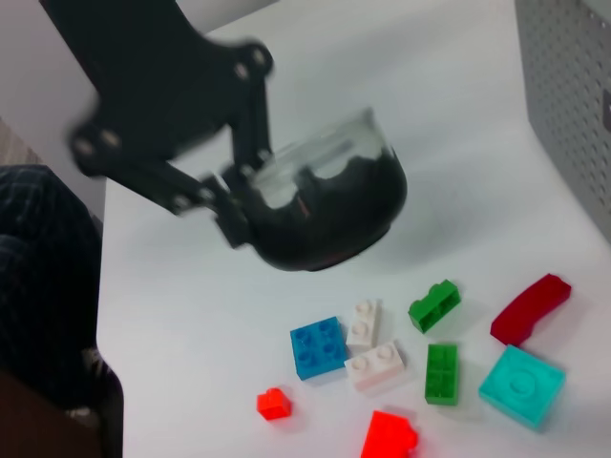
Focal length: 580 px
| camera-to-pixel <138, 393> distance (meters) | 0.39 |
| pixel <463, 311> z distance from camera (meters) | 0.34 |
| pixel <451, 196> depth (meters) | 0.40 |
| pixel <572, 385> depth value (meters) | 0.30 |
